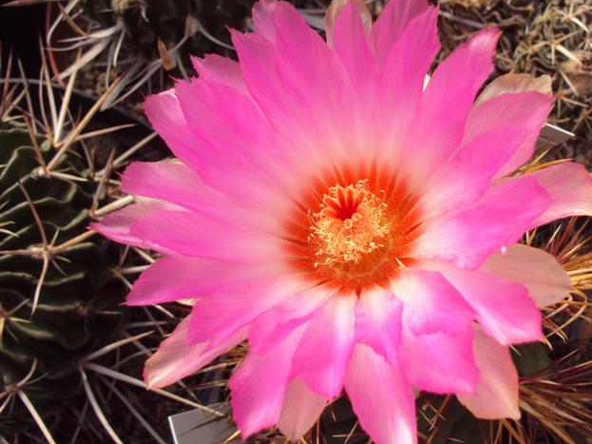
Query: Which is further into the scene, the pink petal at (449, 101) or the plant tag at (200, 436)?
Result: The plant tag.
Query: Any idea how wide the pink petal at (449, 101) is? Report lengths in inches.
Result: About 0.3 inches.
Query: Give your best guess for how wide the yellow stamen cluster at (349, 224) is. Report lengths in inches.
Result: About 0.7 inches.
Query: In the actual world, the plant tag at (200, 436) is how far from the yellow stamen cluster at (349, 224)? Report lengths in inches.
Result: About 2.3 inches.
